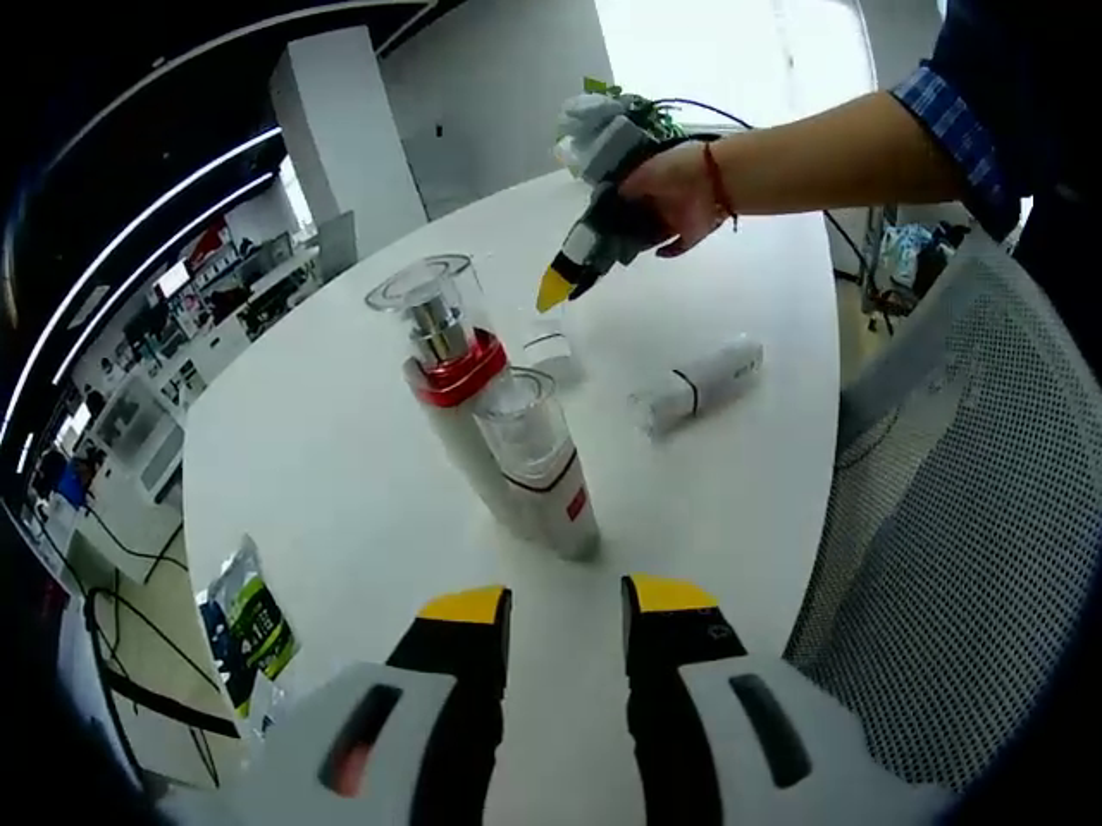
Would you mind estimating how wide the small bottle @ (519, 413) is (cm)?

3

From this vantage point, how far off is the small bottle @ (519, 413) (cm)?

13

